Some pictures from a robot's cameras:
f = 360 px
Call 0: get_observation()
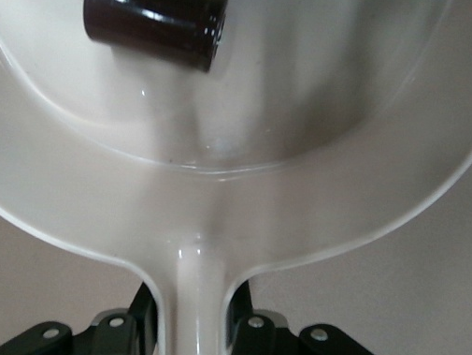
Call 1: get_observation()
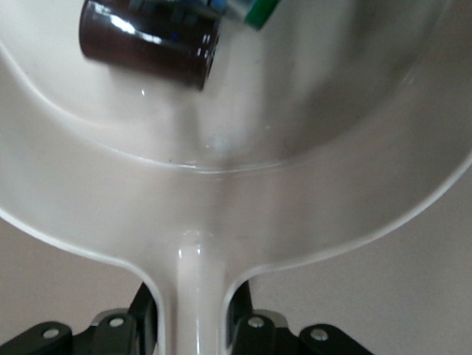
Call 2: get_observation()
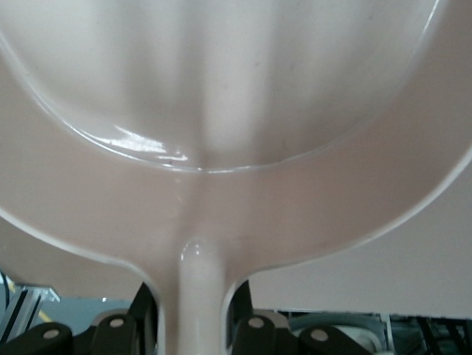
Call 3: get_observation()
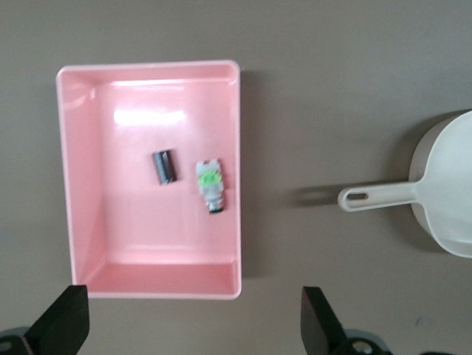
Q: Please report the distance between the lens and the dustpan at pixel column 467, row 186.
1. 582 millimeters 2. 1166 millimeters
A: 1
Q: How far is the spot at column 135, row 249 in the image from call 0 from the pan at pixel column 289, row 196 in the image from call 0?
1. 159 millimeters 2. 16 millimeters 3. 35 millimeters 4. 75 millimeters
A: 4
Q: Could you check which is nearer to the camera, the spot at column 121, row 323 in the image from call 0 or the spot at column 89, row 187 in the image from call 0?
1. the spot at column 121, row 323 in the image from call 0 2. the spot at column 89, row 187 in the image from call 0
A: 1
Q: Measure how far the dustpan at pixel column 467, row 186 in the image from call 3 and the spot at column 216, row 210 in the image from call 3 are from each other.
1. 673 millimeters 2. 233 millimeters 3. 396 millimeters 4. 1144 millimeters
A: 3
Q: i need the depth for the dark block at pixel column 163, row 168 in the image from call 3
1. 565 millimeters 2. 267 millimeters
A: 1
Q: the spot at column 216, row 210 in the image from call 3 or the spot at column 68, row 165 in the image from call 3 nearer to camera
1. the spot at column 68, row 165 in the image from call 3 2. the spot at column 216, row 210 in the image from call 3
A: 1
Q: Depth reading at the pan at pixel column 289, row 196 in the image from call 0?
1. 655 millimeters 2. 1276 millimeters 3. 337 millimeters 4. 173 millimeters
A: 4
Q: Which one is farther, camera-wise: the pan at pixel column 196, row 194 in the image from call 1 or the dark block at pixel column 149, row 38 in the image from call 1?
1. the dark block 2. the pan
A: 2
